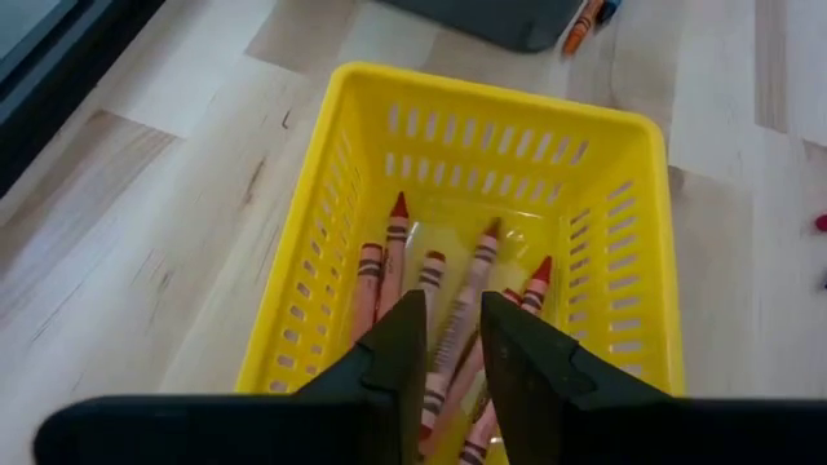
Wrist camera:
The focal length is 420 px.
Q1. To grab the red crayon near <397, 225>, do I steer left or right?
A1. Left

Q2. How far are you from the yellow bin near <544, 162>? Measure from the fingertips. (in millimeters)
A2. Approximately 79mm

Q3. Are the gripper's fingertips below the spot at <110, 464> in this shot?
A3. No

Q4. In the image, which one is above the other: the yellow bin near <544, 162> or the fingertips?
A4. The yellow bin near <544, 162>

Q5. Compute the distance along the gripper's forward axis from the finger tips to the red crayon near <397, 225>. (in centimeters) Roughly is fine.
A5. Approximately 6cm

